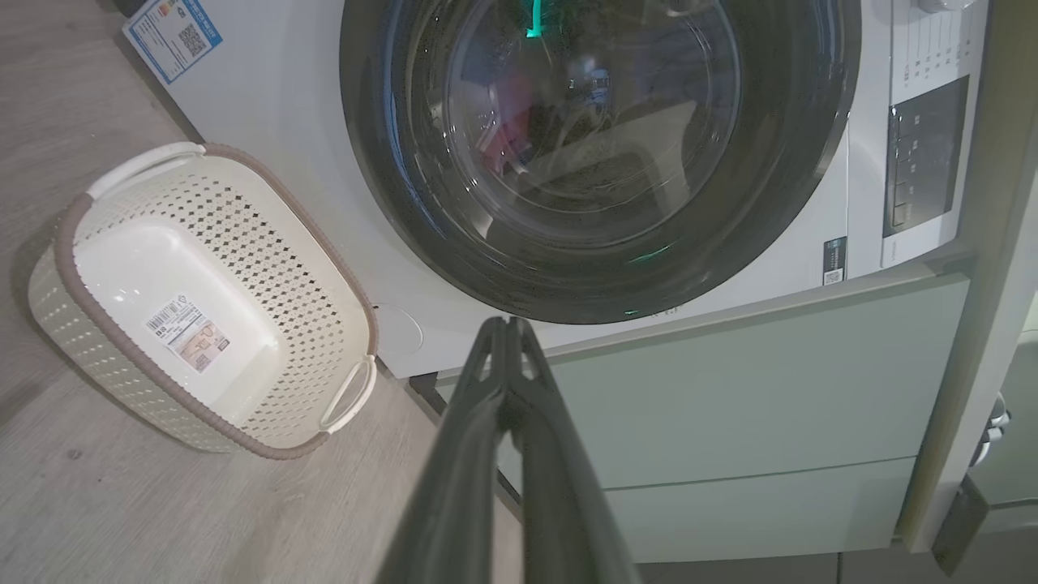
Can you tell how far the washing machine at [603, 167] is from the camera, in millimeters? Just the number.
459

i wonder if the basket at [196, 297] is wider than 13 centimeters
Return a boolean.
True

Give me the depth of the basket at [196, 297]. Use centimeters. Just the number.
46.5

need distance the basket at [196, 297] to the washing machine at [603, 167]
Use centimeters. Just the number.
50.6

